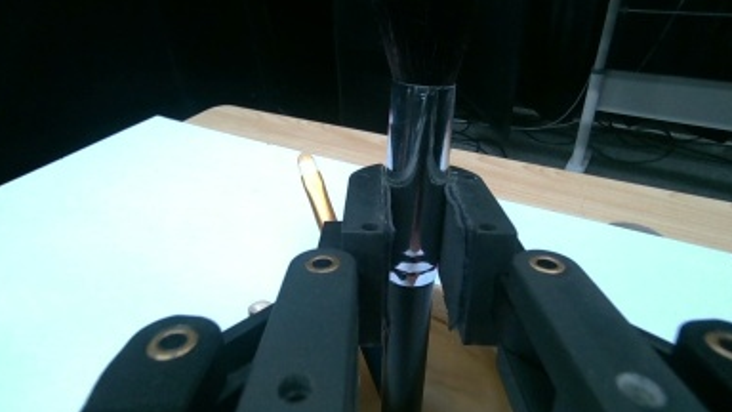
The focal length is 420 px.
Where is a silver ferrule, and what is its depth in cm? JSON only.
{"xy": [422, 103], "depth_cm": 8.6}
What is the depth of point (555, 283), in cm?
6.7
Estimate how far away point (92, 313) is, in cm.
26.3
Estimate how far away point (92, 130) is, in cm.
110.0
